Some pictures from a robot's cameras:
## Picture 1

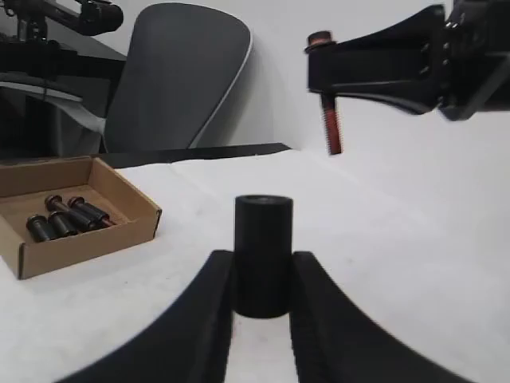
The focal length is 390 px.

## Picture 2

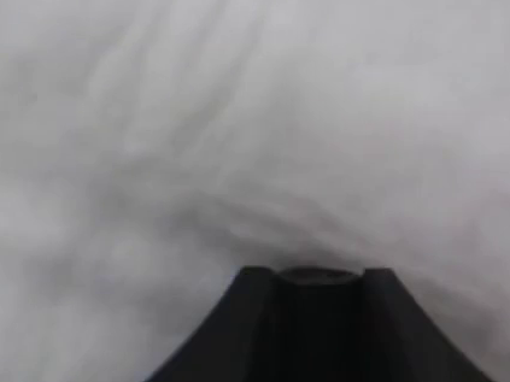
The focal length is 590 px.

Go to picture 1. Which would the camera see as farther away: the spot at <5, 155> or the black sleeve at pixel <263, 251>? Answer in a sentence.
Looking at the spot at <5, 155> and the black sleeve at pixel <263, 251>, the one further back is the spot at <5, 155>.

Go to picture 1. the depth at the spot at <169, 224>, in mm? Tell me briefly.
The spot at <169, 224> is at a depth of 515 millimeters.

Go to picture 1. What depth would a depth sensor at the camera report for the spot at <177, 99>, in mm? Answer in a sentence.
From the lens, the spot at <177, 99> is about 1067 millimeters away.

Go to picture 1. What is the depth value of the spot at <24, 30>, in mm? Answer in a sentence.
The spot at <24, 30> lies at roughly 1171 millimeters from the camera.

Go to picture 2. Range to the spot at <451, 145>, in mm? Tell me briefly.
The camera depth at the spot at <451, 145> is 129 millimeters.

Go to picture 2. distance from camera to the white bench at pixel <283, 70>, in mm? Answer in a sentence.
Looking through the camera, the white bench at pixel <283, 70> is about 121 millimeters away.

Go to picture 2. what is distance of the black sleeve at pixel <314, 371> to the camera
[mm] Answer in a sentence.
The distance between the lens and the black sleeve at pixel <314, 371> is 105 millimeters.

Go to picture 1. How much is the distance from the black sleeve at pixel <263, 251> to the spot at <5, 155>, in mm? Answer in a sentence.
The actual distance between the black sleeve at pixel <263, 251> and the spot at <5, 155> is close to 2196 millimeters.

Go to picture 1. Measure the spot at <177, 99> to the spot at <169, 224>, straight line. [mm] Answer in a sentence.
Going straight from the spot at <177, 99> to the spot at <169, 224> covers 622 millimeters.

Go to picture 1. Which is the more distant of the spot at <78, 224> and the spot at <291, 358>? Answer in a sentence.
Comparing how far the spot at <78, 224> and the spot at <291, 358> are from the camera, the farther is the spot at <78, 224>.

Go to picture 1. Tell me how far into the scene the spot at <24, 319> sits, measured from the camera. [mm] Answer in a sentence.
The camera's distance to the spot at <24, 319> comes out to 325 millimeters.

